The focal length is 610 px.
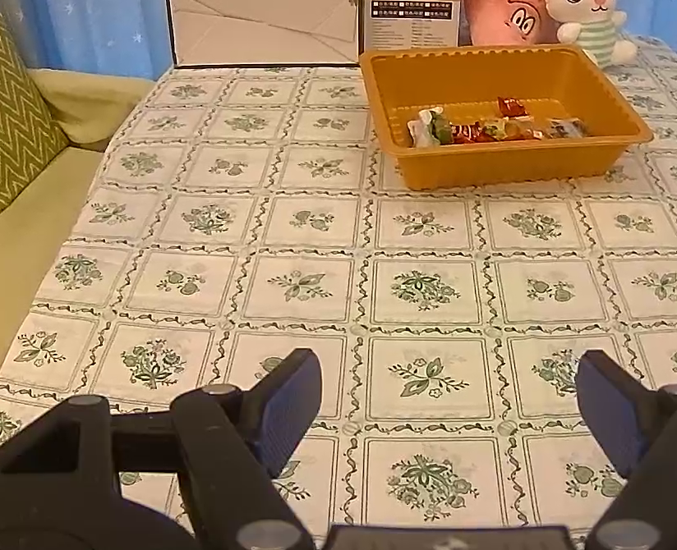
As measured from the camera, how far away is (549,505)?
13.39 inches

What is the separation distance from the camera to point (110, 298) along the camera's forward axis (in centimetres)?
49.6

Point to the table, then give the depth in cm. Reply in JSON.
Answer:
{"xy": [430, 301], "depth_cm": 48.1}

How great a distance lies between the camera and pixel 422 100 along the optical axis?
701 millimetres

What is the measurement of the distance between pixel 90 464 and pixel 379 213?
1.649ft

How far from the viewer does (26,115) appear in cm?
124.2

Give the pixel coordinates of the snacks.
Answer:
(499, 130)

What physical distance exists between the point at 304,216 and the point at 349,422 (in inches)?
9.07

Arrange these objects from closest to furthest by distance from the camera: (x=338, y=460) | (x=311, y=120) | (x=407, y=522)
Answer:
(x=407, y=522) < (x=338, y=460) < (x=311, y=120)

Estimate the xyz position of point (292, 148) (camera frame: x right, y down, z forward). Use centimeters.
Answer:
(-5.1, -13.5, 65.7)

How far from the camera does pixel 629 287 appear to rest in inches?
18.53

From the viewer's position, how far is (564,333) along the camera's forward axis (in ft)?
1.455

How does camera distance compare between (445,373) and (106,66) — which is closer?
(445,373)

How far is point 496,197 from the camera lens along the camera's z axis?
1.893ft

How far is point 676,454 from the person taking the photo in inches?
2.84

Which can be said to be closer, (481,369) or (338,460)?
(338,460)

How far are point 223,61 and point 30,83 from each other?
746 mm

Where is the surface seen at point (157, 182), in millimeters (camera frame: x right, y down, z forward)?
(-192, -92, 621)

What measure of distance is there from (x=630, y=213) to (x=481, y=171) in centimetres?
15.3
